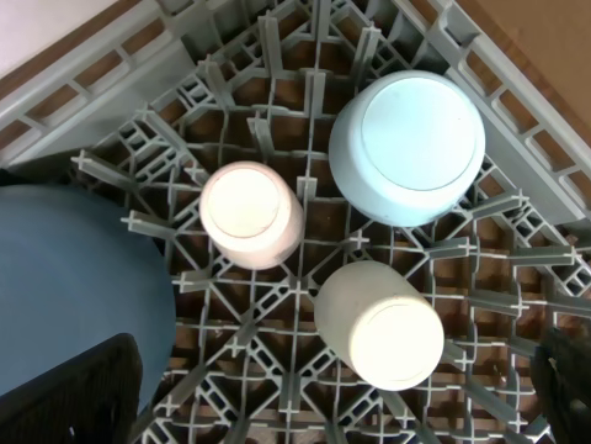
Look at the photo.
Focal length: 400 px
Operator: How far to go forward till I'm level with the white cup at (378, 324)?
[A] 531 millimetres [B] 110 millimetres [C] 241 millimetres
Robot: [B] 110 millimetres
Operator: right shift needed to reach the white cup at (378, 324)?
[A] No [B] Yes
Robot: [B] Yes
